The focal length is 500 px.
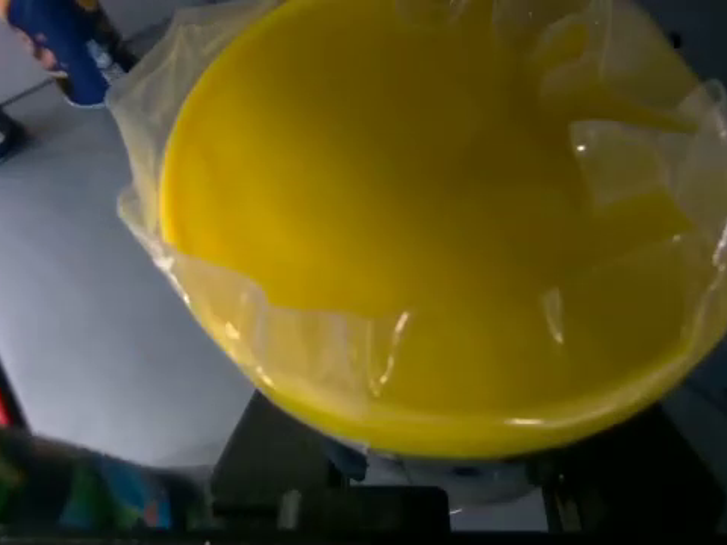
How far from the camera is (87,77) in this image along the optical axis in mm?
386

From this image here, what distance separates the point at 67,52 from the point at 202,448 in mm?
297

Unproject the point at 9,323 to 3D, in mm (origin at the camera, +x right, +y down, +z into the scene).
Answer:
(-219, 32, 321)

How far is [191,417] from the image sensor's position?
0.276 m

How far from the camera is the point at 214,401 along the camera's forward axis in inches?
11.00

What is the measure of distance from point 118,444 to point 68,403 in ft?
0.140

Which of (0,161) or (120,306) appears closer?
(120,306)

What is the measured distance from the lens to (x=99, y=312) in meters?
0.319

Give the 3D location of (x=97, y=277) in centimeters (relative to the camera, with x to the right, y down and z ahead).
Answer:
(-17.2, 0.4, 33.3)

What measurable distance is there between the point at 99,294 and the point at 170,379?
84mm

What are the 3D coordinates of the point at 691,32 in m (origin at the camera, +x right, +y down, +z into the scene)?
(0.106, -0.078, 0.155)

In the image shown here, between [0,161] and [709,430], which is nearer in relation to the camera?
[709,430]

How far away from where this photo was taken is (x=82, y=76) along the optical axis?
1.258 ft

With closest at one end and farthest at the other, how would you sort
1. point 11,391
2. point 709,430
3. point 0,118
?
point 709,430
point 11,391
point 0,118

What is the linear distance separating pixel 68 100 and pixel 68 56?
2.86 inches

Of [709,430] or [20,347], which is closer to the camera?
[709,430]

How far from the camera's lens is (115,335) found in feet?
1.012

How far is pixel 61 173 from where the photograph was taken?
0.388m

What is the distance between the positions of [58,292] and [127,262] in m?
0.045

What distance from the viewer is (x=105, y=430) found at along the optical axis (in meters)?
0.278

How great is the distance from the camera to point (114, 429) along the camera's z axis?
278mm

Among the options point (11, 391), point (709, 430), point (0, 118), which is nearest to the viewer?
point (709, 430)

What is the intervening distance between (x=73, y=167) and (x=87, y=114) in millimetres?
59
